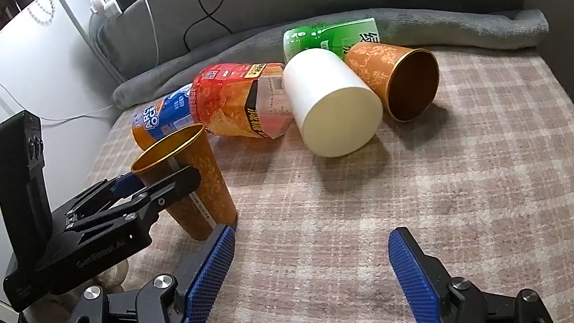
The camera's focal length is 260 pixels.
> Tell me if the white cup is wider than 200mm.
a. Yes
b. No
b
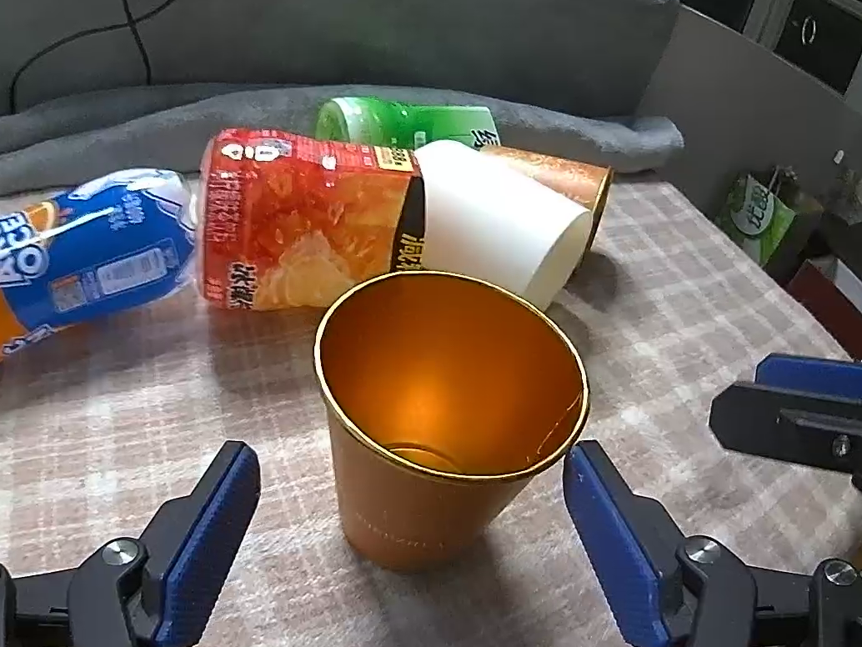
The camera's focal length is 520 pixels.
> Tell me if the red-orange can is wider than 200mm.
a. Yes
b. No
b
